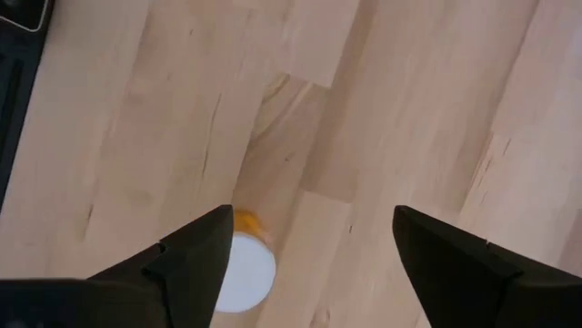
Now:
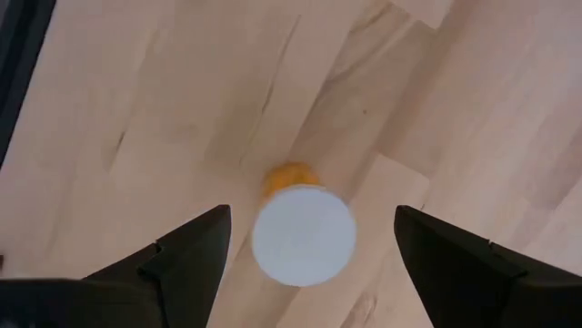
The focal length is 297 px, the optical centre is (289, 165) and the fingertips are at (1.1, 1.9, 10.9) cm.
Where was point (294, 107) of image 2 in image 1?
[228, 165]
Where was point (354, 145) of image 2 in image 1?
[283, 187]
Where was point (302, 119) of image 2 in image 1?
[236, 174]
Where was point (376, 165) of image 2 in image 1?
[304, 200]
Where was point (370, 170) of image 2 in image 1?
[300, 206]
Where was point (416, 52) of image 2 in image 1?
[318, 106]
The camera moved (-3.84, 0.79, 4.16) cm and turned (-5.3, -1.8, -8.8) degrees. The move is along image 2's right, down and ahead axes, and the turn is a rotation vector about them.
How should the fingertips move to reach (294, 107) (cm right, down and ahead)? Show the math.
Match in image 1: (228, 165)
Lens distortion: small
Corrected for the turn = (228, 165) rotated by (5.3, 1.8, 8.8) degrees = (240, 129)
Disparity in x = 240 - 294 = -54 px
Pixels from centre = 240 - 289 = -49 px
Depth = (focal length * move right - pixels from centre * move ahead) / disparity = (297 * (-3.84) - (-49) * 4.16) / (-54) = (-1140.48 - (-203.84)) / (-54) = -936.64 / (-54) = 17.3 cm
Right of the camera = (x - centre x) * depth / focal length = (294 - 289) * 17.3 / 297 = 0.3 cm
Down from the camera = (y - centre y) * depth / focal length = (107 - 165) * 17.3 / 297 = -3.4 cm
From the fingertips = (right, down, depth) - fingertips = (0.3, -3.4, 17.3) - (1.1, 1.9, 10.9) = (-0.8, -5.3, 6.4) cm
Is that point where the fingertips would close? no
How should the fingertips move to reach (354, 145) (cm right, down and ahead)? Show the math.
Match in image 1: (283, 187)
Lens distortion: small
Corrected for the turn = (283, 187) rotated by (5.3, 1.8, 8.8) degrees = (291, 159)
Disparity in x = 291 - 354 = -63 px
Pixels from centre = 291 - 289 = 2 px
Depth = (focal length * move right - pixels from centre * move ahead) / disparity = (297 * (-3.84) - 2 * 4.16) / (-63) = (-1140.48 - 8.32) / (-63) = -1148.8 / (-63) = 18.2 cm
Right of the camera = (x - centre x) * depth / focal length = (354 - 289) * 18.2 / 297 = 4.0 cm
Down from the camera = (y - centre y) * depth / focal length = (145 - 165) * 18.2 / 297 = -1.2 cm
From the fingertips = (right, down, depth) - fingertips = (4.0, -1.2, 18.2) - (1.1, 1.9, 10.9) = (2.9, -3.1, 7.3) cm
Is that point where the fingertips would close? no
